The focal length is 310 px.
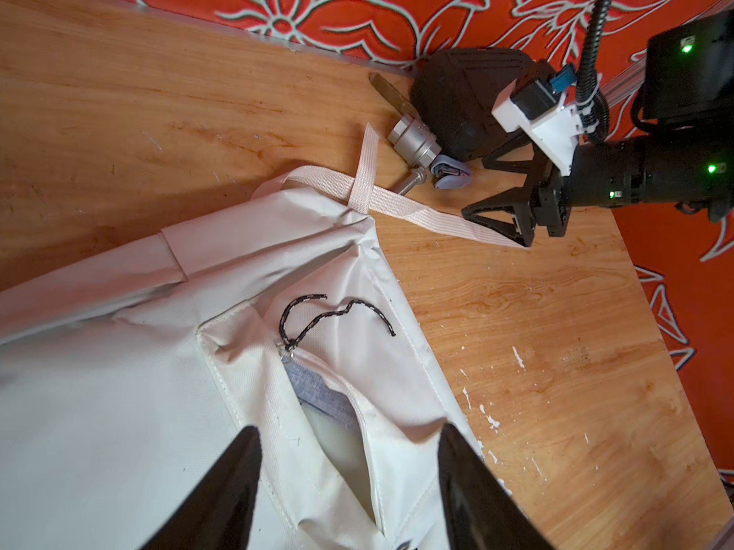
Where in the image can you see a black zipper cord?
(329, 316)

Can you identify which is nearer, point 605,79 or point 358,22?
point 358,22

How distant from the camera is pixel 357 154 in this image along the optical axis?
0.392m

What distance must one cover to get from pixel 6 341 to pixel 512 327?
48.2cm

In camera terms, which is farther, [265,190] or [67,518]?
[265,190]

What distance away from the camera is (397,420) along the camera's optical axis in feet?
0.824

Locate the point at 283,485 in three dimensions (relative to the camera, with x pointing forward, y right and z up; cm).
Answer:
(22.2, -6.0, -14.0)

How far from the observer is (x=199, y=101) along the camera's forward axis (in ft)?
1.028

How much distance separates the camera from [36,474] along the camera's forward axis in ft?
0.510

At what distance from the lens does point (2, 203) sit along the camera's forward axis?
0.721 ft

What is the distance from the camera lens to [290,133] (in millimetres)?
354

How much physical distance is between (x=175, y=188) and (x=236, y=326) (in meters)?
0.157

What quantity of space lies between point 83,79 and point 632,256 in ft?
3.098

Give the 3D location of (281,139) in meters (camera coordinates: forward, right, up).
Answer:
(0.348, -0.100, 0.148)

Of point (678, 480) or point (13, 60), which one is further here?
point (678, 480)

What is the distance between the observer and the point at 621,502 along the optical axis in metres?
0.437

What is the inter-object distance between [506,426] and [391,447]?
22.5 cm

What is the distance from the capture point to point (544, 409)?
1.379ft
